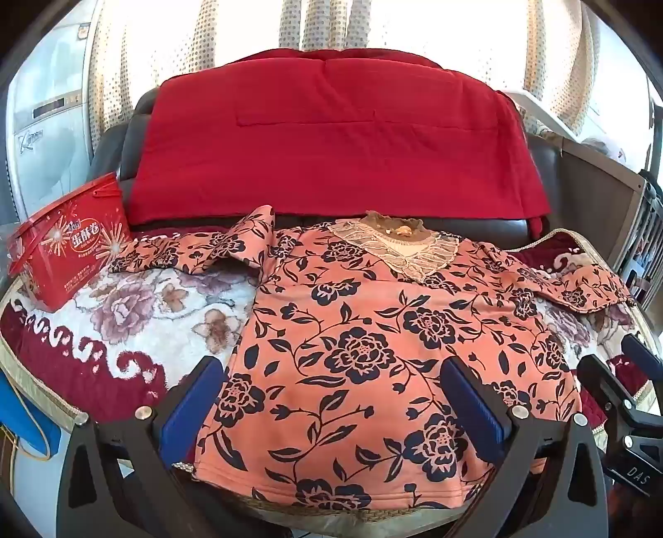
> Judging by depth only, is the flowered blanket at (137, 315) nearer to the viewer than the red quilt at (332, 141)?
Yep
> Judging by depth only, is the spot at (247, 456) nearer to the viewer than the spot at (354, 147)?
Yep
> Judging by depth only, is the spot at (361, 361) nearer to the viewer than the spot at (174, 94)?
Yep
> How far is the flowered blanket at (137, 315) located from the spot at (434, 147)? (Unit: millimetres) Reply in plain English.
Roughly 716 millimeters in a straight line.
